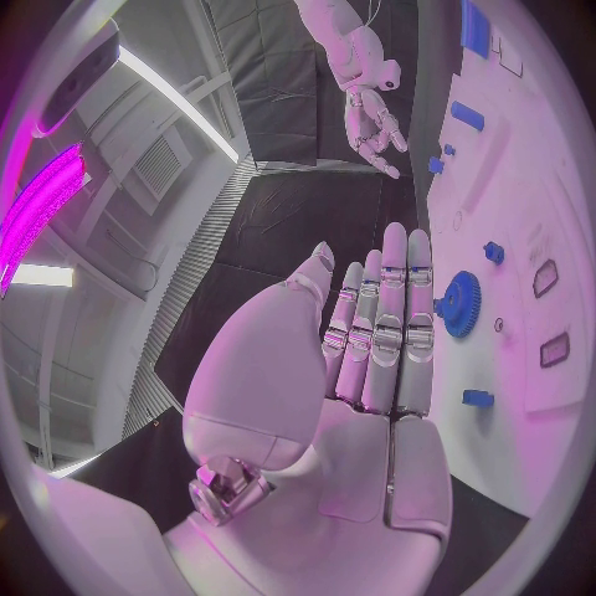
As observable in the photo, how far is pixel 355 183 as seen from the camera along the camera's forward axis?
995 millimetres

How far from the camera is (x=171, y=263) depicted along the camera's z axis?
4.762 feet

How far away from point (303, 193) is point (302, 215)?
17.6cm

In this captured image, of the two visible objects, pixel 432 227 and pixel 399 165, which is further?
pixel 399 165

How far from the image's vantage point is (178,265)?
1405 millimetres

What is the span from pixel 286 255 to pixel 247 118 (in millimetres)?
1002

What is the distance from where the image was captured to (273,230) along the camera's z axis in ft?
3.40

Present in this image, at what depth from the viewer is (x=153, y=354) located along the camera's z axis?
112.9 centimetres

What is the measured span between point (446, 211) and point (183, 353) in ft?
4.17

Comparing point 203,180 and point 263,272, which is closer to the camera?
point 263,272

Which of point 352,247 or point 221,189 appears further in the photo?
point 221,189

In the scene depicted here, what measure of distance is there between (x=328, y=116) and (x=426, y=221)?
1060 millimetres

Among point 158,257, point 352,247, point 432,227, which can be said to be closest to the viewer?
point 432,227

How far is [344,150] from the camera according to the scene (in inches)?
40.07

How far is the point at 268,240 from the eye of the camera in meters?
1.02

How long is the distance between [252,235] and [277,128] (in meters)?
0.70

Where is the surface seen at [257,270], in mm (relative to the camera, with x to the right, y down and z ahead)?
(-259, -143, 969)

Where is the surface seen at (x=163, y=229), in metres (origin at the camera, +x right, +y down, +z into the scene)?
(-1.669, -0.687, 1.561)

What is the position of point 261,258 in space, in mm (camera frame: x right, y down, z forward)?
(-243, -200, 990)

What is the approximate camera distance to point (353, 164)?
106.5 centimetres

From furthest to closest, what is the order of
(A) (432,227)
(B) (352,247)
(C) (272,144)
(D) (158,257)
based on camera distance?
(D) (158,257), (C) (272,144), (B) (352,247), (A) (432,227)

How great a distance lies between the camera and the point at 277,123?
97.9 centimetres

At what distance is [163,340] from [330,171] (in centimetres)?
174.2
